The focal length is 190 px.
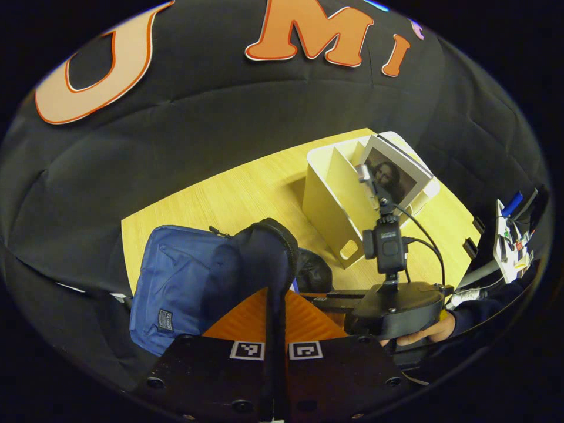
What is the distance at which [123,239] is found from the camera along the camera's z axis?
421 millimetres

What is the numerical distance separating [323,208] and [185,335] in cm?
36.7

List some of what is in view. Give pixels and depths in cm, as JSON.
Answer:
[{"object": "wooden table", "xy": [245, 194], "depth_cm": 54.1}, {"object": "pale bookshelf", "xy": [331, 199], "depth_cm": 34.9}, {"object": "blue schoolbag", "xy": [181, 281], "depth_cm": 30.1}]

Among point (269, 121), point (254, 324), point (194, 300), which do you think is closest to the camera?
point (254, 324)

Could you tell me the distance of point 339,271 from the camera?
0.411 metres

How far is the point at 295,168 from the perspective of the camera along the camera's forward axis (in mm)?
612

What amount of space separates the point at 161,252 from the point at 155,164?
26.2cm

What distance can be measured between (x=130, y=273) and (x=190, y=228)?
0.861 ft

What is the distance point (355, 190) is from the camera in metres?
0.400

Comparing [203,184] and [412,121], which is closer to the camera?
[203,184]

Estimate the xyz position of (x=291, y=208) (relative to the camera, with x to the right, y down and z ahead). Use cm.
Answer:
(2.7, -1.0, 52.0)

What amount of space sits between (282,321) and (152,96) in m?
0.436

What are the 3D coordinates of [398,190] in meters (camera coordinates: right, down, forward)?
(0.247, -0.052, 0.342)

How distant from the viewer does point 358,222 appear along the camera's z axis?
0.435 m

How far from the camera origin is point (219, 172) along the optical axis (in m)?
0.570

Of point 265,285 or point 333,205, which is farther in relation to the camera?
point 333,205

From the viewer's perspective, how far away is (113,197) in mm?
377

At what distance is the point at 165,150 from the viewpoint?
37.8 cm
